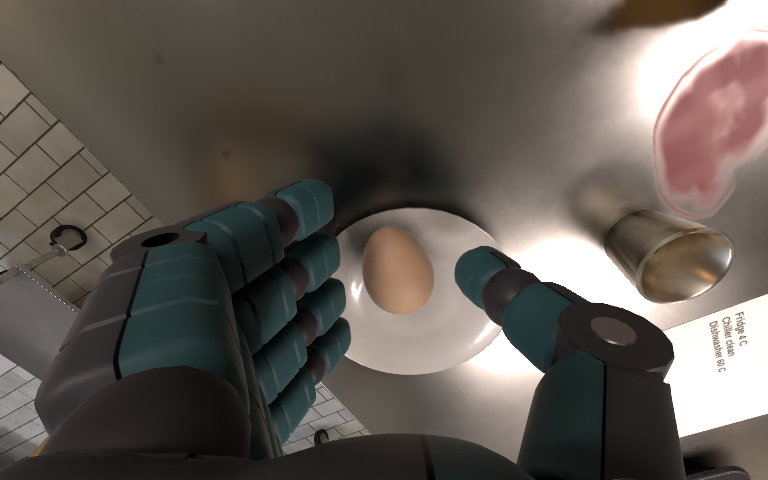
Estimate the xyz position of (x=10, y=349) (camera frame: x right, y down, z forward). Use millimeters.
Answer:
(-1400, 410, 1169)

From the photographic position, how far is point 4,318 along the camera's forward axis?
1.101 meters

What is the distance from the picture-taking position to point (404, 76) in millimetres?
167

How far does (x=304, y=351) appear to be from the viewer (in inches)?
5.76

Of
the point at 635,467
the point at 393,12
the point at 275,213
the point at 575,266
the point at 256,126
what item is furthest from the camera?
the point at 575,266

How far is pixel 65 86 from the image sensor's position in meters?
0.173

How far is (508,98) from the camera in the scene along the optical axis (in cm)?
17.1

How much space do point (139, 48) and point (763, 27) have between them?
0.317 meters

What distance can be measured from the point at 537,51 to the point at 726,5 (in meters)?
0.088

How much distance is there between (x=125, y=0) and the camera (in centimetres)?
15.5

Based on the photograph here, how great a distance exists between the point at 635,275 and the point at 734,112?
103mm

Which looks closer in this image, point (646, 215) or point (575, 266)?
point (646, 215)

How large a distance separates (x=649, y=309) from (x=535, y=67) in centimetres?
19.7

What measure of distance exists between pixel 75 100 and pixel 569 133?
0.281 metres

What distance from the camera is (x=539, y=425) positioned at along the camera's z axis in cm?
8.2

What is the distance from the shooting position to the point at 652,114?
0.173 metres

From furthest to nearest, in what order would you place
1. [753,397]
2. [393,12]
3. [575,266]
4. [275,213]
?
[753,397], [575,266], [393,12], [275,213]

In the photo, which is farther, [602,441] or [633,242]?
[633,242]

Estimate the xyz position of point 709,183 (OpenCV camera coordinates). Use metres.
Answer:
(0.197, -0.034, 0.189)

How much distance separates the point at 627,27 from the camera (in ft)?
0.510

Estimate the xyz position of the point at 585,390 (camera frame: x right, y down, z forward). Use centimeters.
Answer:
(5.4, 4.0, 8.4)

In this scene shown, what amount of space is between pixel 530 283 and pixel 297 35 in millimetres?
166

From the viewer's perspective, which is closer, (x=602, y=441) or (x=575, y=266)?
(x=602, y=441)
